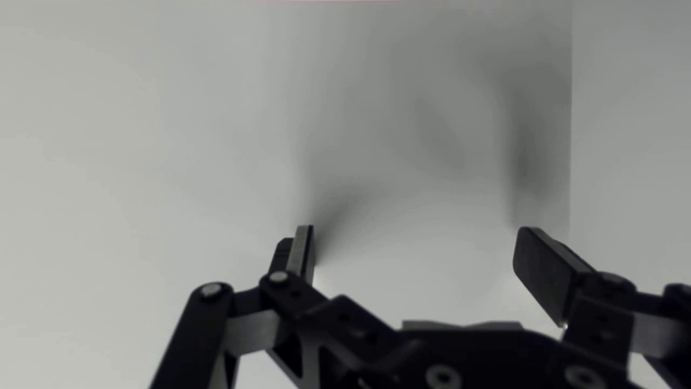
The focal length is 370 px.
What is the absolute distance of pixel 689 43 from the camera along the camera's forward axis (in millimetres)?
486
